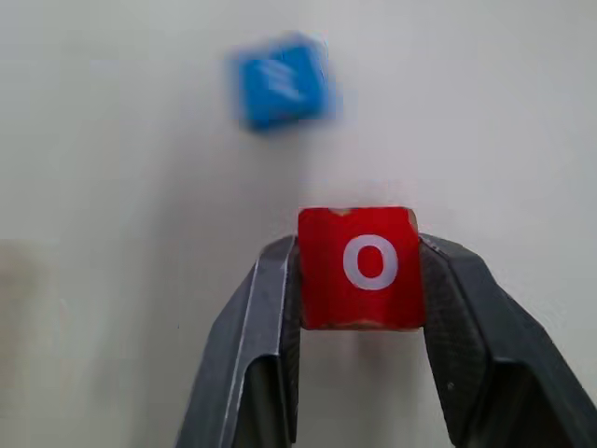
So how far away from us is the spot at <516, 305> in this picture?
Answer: roughly 65 mm
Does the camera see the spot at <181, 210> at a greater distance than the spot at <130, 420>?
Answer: yep
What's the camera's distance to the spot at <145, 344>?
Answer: roughly 104 mm
